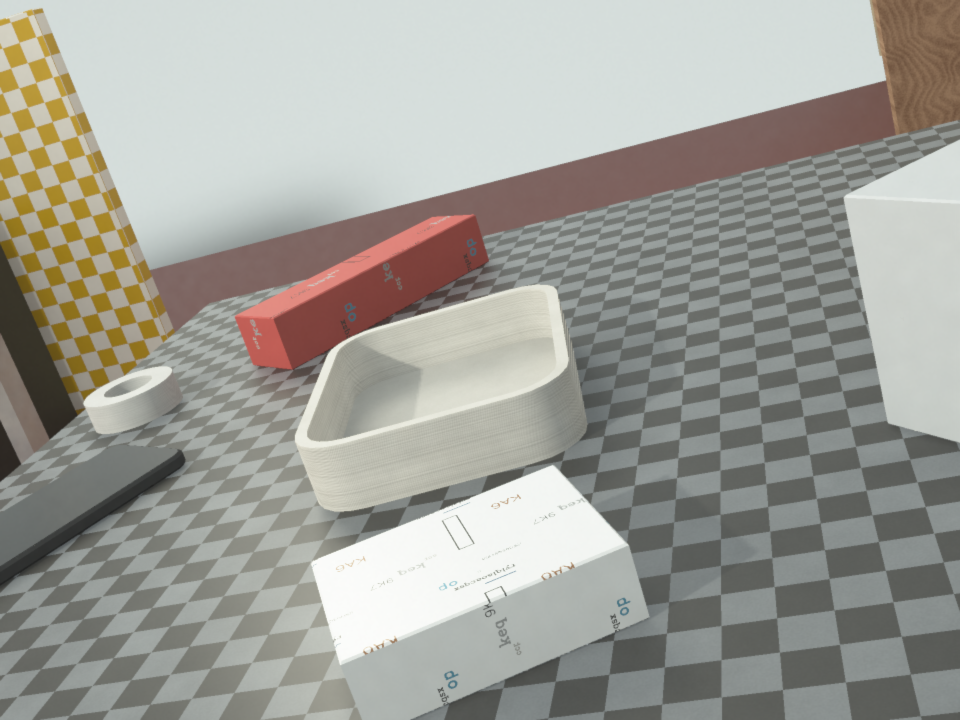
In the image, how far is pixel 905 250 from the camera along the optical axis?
397 millimetres

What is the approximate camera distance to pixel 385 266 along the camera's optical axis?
2.561 ft

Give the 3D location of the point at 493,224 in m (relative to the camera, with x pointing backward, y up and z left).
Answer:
(-4.528, 0.528, -0.053)

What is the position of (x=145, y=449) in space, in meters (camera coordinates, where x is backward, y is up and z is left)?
(-0.651, -0.050, 0.187)

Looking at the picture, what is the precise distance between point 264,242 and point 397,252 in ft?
16.23

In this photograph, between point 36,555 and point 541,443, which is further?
point 36,555

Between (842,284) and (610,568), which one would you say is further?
(842,284)

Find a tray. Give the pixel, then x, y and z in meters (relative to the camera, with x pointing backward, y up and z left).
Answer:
[439, 380], at (-0.629, -0.011, 0.022)

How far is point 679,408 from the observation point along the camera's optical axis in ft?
1.68

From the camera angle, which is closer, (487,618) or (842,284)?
(487,618)

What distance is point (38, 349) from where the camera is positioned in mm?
3493

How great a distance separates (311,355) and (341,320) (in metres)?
0.03

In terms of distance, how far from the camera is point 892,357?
42.5 centimetres

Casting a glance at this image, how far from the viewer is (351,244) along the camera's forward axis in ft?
16.30

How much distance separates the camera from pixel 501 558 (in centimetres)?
37.6

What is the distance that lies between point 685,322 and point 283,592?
10.32 inches

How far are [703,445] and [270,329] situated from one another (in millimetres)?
348

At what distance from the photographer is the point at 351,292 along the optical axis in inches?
30.05
